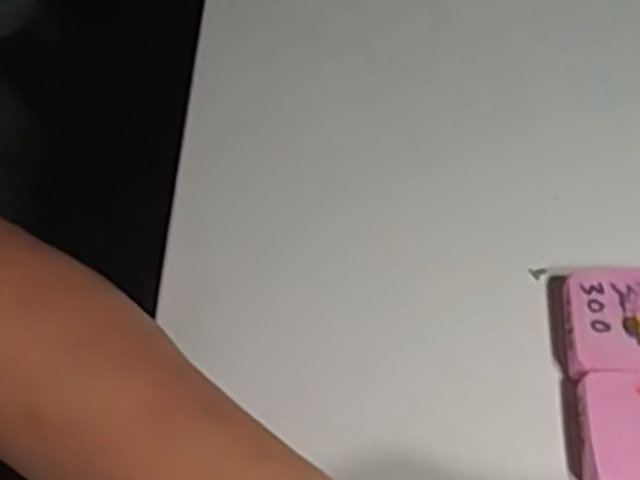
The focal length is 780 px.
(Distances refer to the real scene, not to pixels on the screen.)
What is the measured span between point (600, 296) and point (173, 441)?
178 mm

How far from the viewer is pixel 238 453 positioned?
0.258 meters

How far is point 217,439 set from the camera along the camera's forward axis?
0.262 meters

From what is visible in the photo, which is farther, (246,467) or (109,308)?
(109,308)

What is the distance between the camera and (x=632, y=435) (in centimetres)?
29.0

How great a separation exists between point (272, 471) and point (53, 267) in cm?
13.0

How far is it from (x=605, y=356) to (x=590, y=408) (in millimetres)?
22

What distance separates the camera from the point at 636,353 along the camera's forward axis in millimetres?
304

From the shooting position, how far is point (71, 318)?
0.979 ft

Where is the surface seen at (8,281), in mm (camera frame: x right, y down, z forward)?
(-118, 16, 304)

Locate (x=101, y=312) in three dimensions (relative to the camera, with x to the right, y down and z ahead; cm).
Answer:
(-8.4, 2.8, 30.5)

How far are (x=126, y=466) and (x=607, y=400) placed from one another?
0.179 meters

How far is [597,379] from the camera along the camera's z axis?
0.302 metres

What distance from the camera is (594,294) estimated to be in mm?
317

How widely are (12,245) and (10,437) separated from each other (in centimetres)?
7.6

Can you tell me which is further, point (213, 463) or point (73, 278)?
point (73, 278)

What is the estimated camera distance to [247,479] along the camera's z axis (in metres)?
0.249

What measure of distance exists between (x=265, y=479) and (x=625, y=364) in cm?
15.0

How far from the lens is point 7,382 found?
0.925 feet

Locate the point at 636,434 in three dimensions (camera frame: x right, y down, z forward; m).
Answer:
(0.120, 0.073, 0.290)
